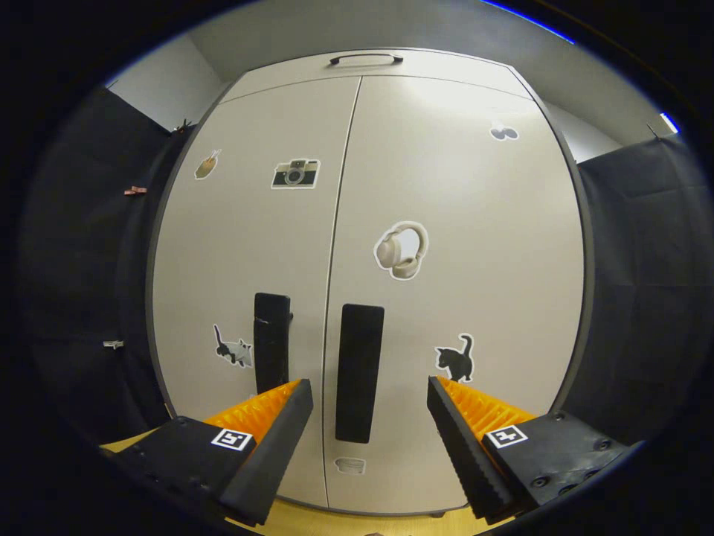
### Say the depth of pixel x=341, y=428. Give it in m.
Approximately 0.161 m.

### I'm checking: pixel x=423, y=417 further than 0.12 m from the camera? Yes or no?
yes

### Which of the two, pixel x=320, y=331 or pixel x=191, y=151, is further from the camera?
Pixel x=191, y=151, I'd say.

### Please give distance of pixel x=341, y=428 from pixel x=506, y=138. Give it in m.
About 0.367 m, straight-line.

